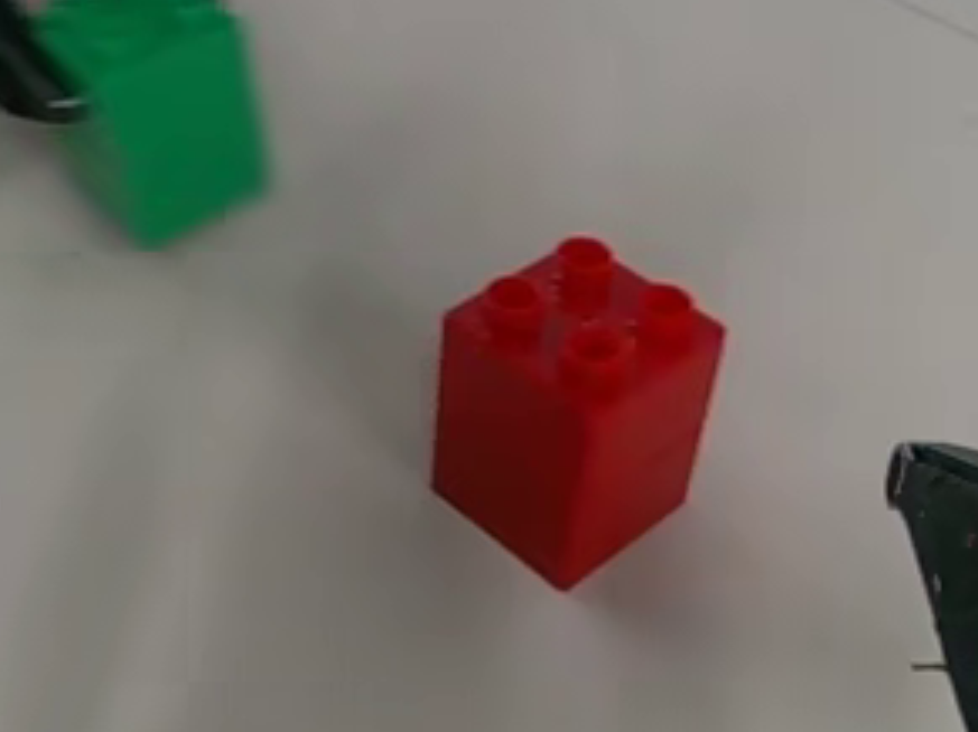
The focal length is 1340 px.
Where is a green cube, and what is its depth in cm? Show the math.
Pixel: (169, 142)
Endpoints: (74, 125), (249, 76)
Size in pixels = sqrt((249 - 74)**2 + (125 - 76)**2) = 182 px
Physical size ~ 3.4 cm
Depth = focal length * physical size / size in pixels = 1340 * 3.4 / 182 = 25.0 cm
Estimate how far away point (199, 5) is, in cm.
25.2
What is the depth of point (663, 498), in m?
0.210
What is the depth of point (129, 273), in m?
0.261
